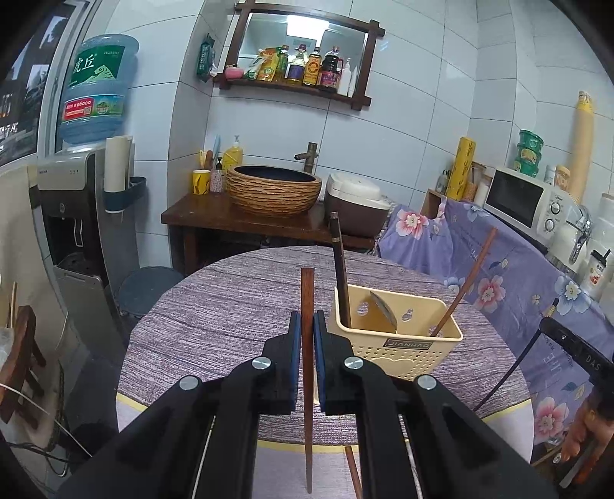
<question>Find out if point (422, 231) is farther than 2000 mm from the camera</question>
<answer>no</answer>
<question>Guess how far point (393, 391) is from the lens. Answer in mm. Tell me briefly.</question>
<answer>Seen from the camera, point (393, 391) lies at a depth of 63 mm.</answer>
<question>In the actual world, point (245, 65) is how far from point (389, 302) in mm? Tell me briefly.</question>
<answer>Measured in 3D, the distance from point (245, 65) to point (389, 302) is 1238 mm.</answer>
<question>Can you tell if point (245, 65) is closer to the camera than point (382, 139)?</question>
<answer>yes</answer>
